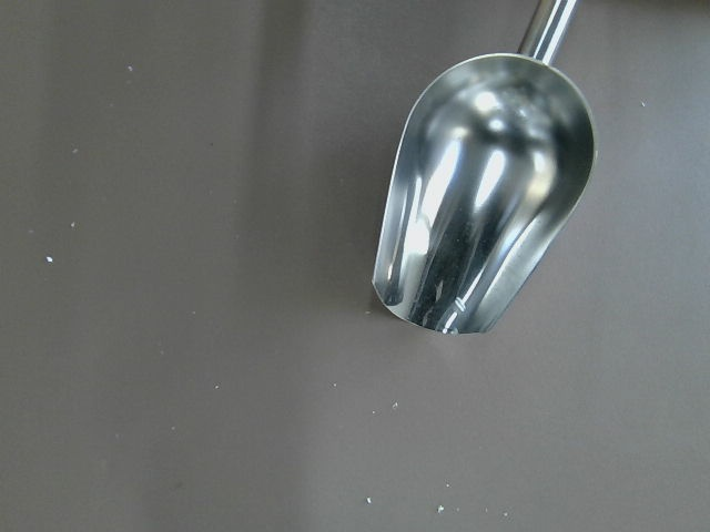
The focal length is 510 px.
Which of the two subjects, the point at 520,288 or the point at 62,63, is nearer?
the point at 520,288

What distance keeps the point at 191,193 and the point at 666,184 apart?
27.7 centimetres

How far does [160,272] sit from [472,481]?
0.699ft

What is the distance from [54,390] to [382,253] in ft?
0.65

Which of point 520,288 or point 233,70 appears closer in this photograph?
point 520,288

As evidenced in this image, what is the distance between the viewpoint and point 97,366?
28.9 cm

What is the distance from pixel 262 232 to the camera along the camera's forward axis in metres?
0.29

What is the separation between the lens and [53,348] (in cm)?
28.9

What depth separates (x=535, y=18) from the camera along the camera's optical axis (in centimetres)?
25.6

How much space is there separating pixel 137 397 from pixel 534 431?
0.23 m

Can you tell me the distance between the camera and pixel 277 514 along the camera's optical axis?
28.7 cm

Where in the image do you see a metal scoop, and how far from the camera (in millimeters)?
(487, 201), 274 millimeters

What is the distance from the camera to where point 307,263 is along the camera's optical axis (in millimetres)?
294

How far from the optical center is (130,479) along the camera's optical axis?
286 mm

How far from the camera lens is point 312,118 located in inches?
11.73

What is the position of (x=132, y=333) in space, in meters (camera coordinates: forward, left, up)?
(0.290, 0.127, -0.039)

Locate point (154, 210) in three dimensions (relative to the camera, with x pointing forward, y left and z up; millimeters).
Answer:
(294, 115, 31)
